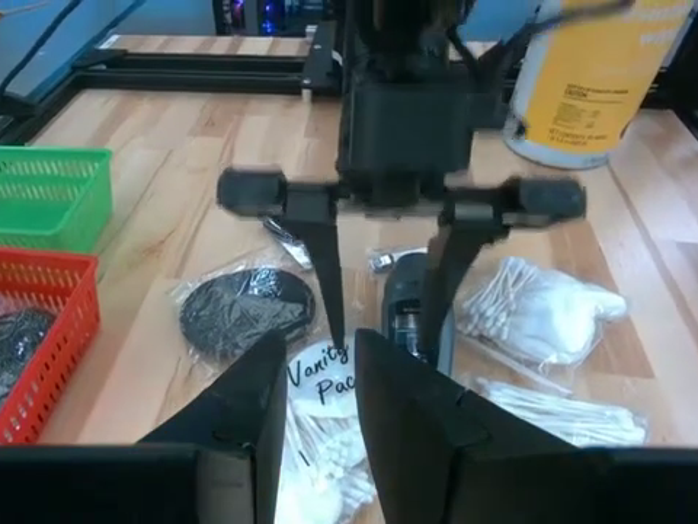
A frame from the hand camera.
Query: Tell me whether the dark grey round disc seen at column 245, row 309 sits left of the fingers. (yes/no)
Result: Yes
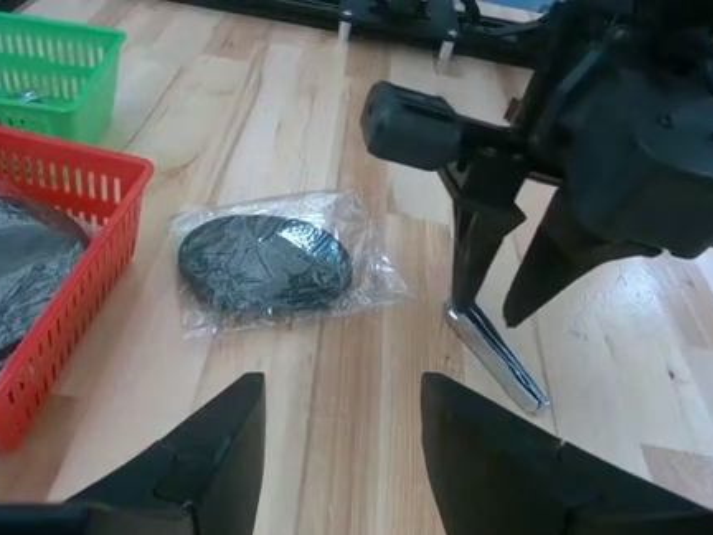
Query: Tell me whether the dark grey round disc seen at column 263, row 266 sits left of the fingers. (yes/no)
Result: Yes
